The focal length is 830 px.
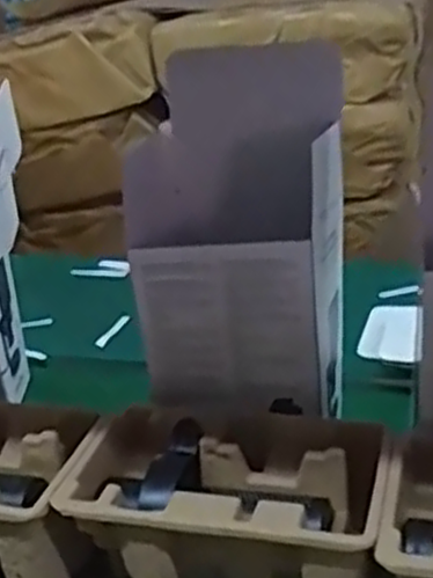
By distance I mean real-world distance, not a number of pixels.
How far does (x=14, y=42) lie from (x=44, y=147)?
0.230 m

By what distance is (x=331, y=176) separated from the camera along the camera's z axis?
2.282 feet

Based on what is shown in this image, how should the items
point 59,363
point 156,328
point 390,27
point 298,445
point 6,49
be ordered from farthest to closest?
point 6,49
point 390,27
point 59,363
point 156,328
point 298,445

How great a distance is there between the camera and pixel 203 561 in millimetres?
588

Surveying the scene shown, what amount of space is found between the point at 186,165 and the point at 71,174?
128.6 centimetres

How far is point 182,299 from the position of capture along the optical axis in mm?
697

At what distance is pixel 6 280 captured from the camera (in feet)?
2.990

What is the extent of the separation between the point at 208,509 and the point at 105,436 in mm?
137

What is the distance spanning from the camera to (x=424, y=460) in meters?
0.601

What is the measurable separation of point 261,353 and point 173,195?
0.539 feet

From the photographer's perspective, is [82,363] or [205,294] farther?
[82,363]

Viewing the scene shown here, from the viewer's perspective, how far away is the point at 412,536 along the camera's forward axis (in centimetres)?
55.0

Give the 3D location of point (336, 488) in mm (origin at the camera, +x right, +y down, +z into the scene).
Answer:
(87, 145, 600)

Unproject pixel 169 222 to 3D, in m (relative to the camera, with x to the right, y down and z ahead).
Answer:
(-0.042, -0.058, 0.750)

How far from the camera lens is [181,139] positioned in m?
0.730

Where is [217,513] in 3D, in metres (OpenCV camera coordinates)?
(0.001, 0.150, 0.544)

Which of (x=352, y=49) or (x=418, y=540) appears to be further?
(x=352, y=49)

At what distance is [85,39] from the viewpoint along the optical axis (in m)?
1.801

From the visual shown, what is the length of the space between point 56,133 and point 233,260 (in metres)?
1.323

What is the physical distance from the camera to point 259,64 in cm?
70.9

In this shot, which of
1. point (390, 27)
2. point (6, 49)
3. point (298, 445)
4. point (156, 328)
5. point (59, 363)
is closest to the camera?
point (298, 445)

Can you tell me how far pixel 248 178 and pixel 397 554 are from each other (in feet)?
1.202

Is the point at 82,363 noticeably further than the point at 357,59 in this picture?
No
